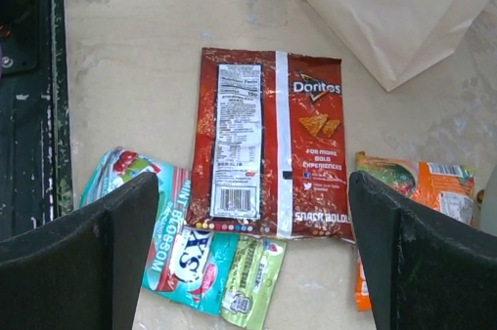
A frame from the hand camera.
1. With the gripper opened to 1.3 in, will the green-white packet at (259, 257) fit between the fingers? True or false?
False
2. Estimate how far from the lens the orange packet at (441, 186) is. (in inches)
15.8 in from the camera.
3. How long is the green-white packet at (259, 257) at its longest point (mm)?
About 86 mm, I think.
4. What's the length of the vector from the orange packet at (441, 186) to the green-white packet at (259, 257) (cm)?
Best guess: 20.4 cm.
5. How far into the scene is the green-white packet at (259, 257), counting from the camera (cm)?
It's about 39.2 cm away.
